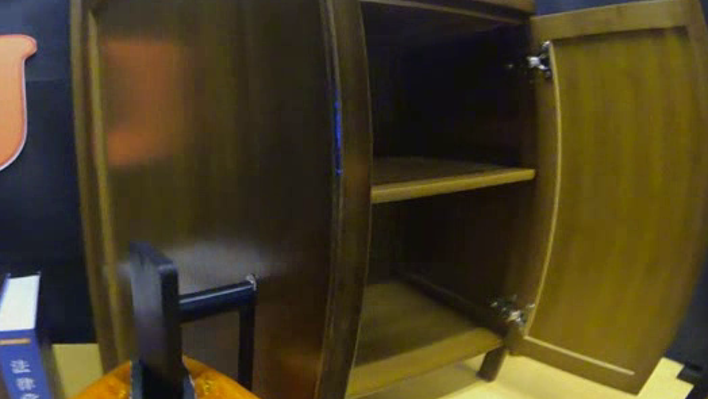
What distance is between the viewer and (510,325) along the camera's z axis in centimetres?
61.2

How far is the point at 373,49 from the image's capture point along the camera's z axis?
2.655 ft

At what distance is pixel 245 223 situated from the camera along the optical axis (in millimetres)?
149

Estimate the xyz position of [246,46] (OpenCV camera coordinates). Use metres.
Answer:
(-0.033, -0.058, 0.133)

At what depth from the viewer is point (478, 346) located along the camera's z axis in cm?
61.4

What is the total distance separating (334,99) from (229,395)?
0.095m

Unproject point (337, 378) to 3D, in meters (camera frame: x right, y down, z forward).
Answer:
(0.000, 0.065, 0.132)

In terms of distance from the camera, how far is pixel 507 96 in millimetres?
600

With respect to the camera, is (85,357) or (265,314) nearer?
(265,314)

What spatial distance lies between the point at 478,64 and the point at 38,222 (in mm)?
826

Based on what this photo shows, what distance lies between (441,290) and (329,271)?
69.5 centimetres

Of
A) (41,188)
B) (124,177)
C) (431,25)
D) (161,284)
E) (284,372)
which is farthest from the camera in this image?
(41,188)

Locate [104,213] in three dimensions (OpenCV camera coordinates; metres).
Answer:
(-0.194, 0.015, 0.299)

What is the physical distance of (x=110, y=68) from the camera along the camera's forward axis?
257 mm

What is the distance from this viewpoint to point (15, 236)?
609 mm

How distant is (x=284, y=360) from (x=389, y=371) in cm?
49.1

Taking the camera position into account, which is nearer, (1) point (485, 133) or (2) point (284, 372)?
(2) point (284, 372)

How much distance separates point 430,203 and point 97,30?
66.1 cm

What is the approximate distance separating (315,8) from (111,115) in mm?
229

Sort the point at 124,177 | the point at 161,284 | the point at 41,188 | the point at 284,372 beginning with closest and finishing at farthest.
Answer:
the point at 161,284, the point at 284,372, the point at 124,177, the point at 41,188

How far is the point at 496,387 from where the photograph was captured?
24.61 inches

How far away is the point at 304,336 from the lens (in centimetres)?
13.2

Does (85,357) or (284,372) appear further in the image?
(85,357)
